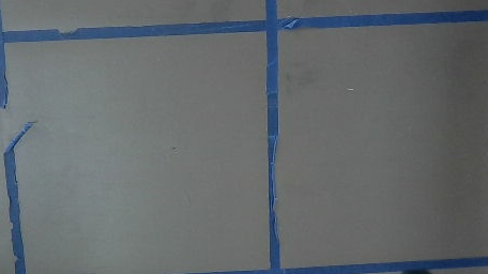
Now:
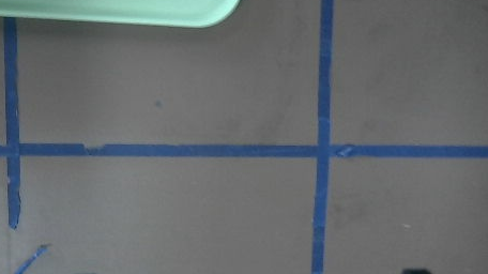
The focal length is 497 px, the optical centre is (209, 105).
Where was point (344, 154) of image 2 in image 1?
[290, 27]
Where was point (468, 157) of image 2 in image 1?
[403, 25]
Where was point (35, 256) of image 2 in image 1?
[24, 131]
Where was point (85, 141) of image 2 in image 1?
[59, 27]
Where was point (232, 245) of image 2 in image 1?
[196, 115]
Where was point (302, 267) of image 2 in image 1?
[260, 132]
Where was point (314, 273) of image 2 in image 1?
[271, 137]
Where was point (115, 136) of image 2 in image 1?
[85, 20]
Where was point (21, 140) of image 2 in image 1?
[4, 29]
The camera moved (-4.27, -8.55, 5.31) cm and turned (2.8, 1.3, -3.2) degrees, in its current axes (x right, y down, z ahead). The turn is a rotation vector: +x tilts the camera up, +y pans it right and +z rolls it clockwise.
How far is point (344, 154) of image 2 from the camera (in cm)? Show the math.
In image 1: (290, 27)
Lens distortion: small
Corrected for the turn = (290, 27) rotated by (-2.8, -1.3, 3.2) degrees = (282, 56)
Parallax in y = 56 − 154 = -98 px
Pixels from centre = 56 − 105 = -49 px
Depth = (focal length × move down − pixels from centre × move ahead) / parallax = (497 × (-8.55) − (-49) × 5.31) / (-98) = (-4249.35 − (-260.19)) / (-98) = -3989.16 / (-98) = 40.7 cm
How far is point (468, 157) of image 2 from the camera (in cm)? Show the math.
In image 1: (403, 25)
Lens distortion: small
Corrected for the turn = (403, 25) rotated by (-2.8, -1.3, 3.2) degrees = (392, 61)
Parallax in y = 61 − 157 = -96 px
Pixels from centre = 61 − 105 = -44 px
Depth = (focal length × move down − pixels from centre × move ahead) / parallax = (497 × (-8.55) − (-44) × 5.31) / (-96) = (-4249.35 − (-233.64)) / (-96) = -4015.71 / (-96) = 41.8 cm
